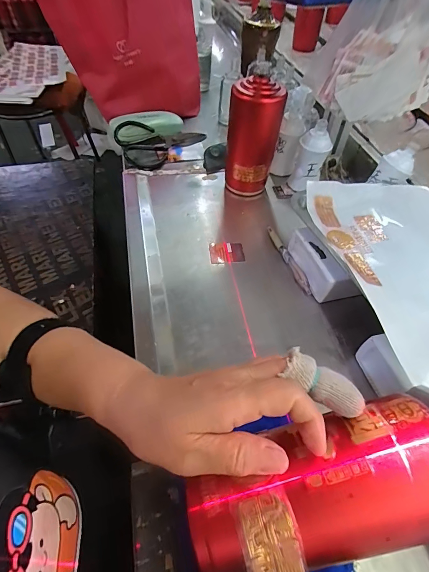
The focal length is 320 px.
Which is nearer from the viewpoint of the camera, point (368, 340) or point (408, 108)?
point (368, 340)

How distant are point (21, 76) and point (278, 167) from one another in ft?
4.083

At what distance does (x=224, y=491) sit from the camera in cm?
20.1

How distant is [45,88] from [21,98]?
0.102m

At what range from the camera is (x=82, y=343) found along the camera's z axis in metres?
0.264

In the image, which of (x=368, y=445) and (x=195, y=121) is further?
(x=195, y=121)

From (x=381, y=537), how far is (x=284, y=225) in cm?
46.2

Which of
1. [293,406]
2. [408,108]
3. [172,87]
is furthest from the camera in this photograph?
[172,87]

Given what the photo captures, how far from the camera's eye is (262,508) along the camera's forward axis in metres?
0.190

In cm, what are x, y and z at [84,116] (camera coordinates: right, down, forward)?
(-69.4, -90.4, 172.9)

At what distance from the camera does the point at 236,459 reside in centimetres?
18.4

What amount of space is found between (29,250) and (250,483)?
676mm

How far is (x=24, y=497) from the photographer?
224 millimetres

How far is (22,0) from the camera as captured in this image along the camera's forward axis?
6.143 feet

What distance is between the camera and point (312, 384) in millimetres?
211

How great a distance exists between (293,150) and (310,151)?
6.1 centimetres

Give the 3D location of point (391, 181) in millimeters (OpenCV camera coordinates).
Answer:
(295, -174, 539)

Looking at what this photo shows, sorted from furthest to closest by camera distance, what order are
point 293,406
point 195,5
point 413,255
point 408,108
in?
point 195,5
point 408,108
point 413,255
point 293,406

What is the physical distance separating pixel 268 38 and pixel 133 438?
34.89 inches

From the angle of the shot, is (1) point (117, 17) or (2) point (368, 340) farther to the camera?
(1) point (117, 17)

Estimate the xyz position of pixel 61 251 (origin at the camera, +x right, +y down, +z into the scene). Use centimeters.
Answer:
(-32.9, -7.4, 69.7)

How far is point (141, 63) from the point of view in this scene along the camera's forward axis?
655mm

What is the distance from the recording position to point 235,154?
1.819ft
